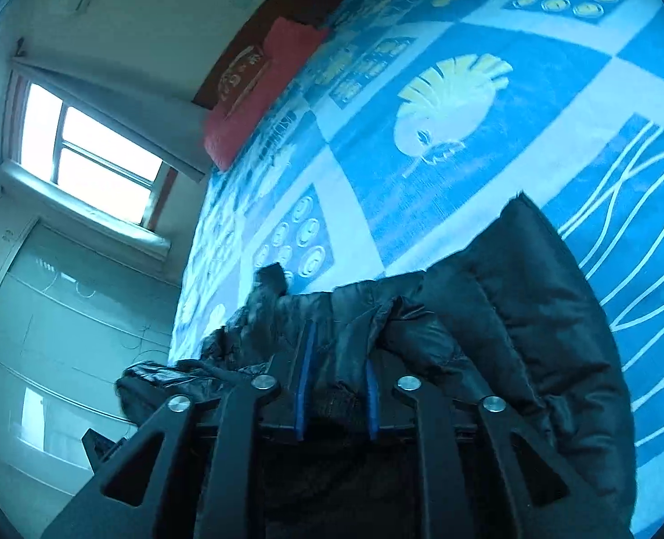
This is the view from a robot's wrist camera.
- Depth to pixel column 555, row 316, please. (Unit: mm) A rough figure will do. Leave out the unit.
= 79
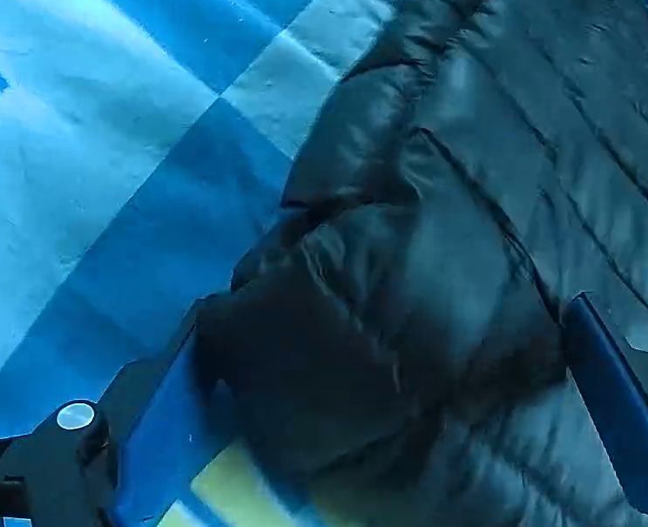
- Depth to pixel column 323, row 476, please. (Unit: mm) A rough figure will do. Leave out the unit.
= 122
